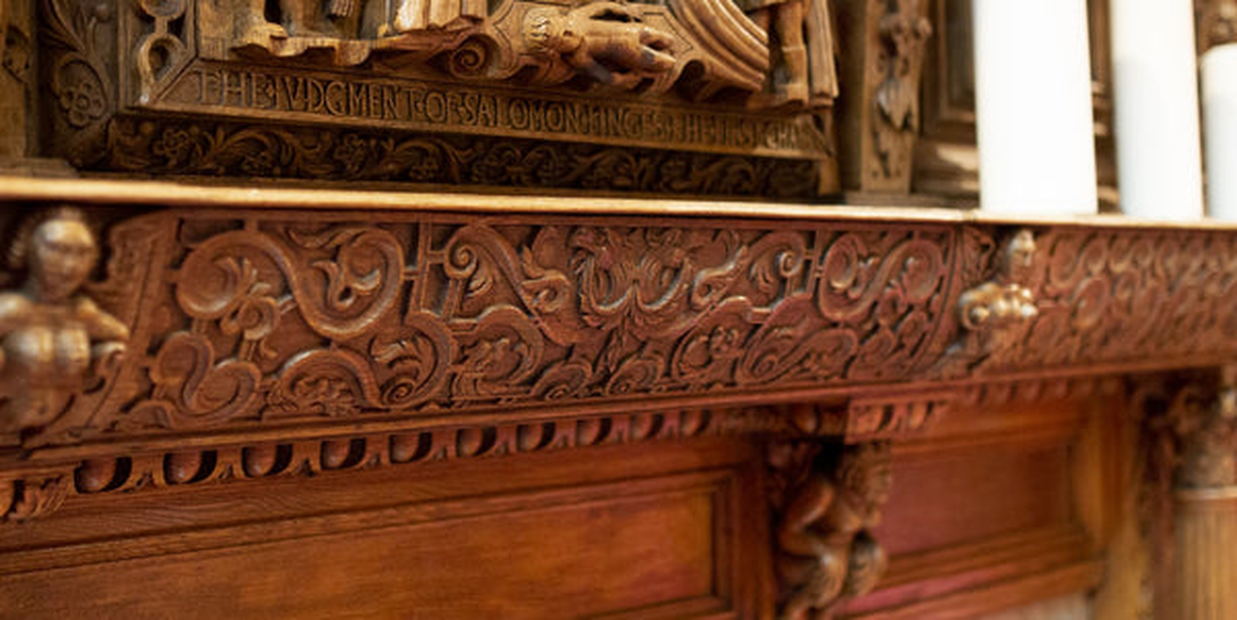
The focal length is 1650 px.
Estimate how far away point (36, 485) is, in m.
1.009
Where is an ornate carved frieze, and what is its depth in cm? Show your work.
Position in the image: (497, 318)
Edges: (132, 330), (949, 293)
Apparent span = sqrt((949 - 132)^2 + (330 - 293)^2) = 818 px
True span ≈ 53.0 cm
Distance from the camera = focal length * true span / apparent span = 1650 * 53.0 / 818 = 106.9 cm
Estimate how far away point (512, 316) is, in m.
1.078
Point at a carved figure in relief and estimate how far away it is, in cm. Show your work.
Position in the image: (994, 310)
Edges: (961, 373), (1033, 235)
Apparent span = sqrt((1033 - 961)^2 + (373 - 235)^2) = 156 px
True span ≈ 12.2 cm
Distance from the camera = focal length * true span / apparent span = 1650 * 12.2 / 156 = 129.0 cm
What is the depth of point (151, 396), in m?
0.983
